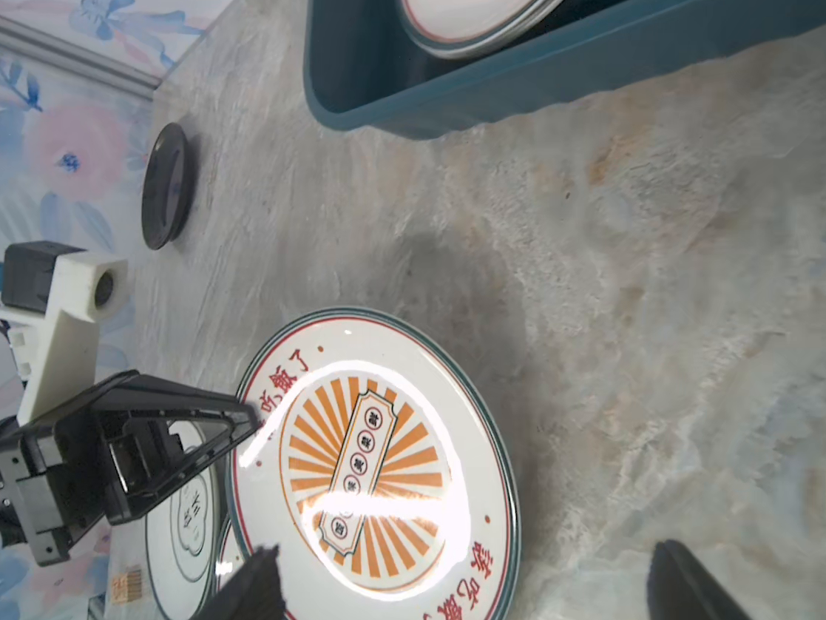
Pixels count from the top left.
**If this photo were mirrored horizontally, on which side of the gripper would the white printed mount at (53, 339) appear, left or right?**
right

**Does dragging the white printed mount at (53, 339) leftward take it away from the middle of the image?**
yes

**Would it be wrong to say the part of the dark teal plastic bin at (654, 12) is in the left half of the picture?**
yes

